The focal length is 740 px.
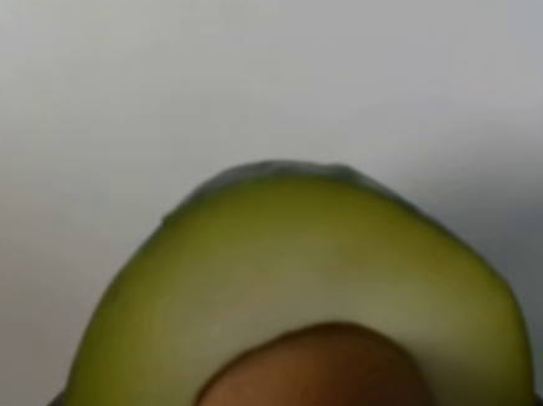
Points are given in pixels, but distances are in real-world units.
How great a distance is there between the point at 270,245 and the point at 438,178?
5.0 centimetres

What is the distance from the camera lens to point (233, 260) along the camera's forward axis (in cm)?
8.4

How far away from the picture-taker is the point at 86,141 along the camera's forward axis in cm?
13.0

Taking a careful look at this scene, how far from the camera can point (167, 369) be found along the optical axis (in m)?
0.084

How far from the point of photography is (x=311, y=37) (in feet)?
0.398

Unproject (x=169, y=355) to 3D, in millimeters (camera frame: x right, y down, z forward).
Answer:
(-12, 17, 84)

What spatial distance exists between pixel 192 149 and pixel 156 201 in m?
0.012

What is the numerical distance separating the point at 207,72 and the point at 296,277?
0.052m

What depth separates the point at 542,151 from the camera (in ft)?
0.398

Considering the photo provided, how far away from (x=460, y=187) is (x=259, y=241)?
0.052m

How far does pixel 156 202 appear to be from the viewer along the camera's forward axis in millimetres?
132

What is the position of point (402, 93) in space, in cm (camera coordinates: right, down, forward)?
(2.1, -1.8, 12.2)

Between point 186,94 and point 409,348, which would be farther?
point 186,94

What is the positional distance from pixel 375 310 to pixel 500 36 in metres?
0.055

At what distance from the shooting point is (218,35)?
0.403 ft

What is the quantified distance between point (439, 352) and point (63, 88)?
78 mm

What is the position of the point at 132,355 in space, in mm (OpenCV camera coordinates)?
(-16, 17, 85)

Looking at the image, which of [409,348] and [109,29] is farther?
[109,29]

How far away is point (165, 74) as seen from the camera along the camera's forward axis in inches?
4.95

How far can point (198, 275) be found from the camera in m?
0.084

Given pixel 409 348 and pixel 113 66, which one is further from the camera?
pixel 113 66
